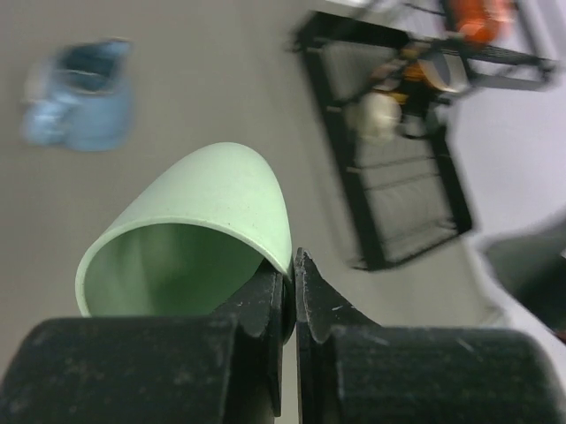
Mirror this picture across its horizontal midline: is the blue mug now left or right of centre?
left
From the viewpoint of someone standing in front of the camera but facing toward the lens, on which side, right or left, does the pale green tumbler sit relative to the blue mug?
left
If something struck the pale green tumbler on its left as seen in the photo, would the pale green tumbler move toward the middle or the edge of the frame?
the middle
